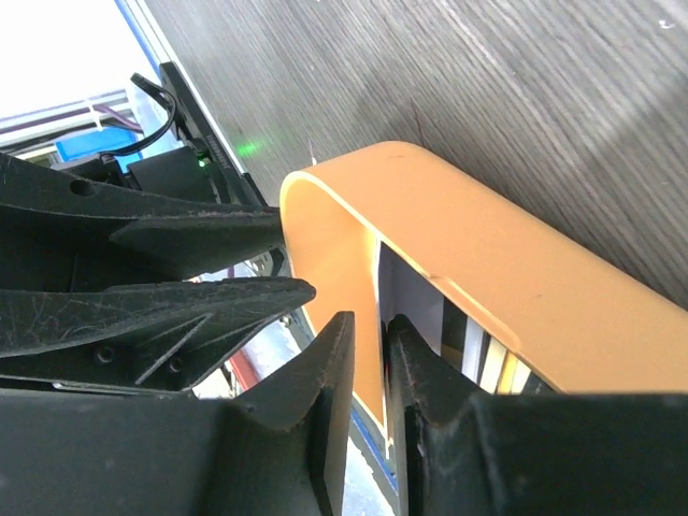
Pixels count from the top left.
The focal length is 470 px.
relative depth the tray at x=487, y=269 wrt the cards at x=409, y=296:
-54 mm
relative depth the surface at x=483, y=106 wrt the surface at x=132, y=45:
-370 mm
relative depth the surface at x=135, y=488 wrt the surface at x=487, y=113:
-96 mm
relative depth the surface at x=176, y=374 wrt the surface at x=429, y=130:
49 mm
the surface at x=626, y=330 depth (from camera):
89 mm
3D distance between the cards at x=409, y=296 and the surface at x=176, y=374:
108 mm
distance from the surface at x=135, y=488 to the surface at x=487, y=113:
123 mm
